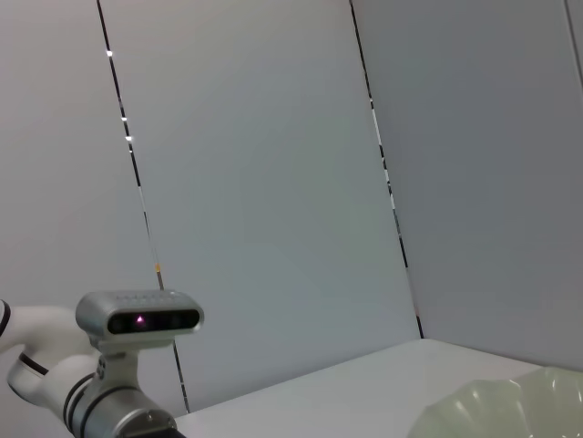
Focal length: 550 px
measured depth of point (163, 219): 847 mm
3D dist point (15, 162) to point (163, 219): 219 mm
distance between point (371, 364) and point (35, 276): 514 mm
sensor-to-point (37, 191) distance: 801 mm
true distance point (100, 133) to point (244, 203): 238 mm
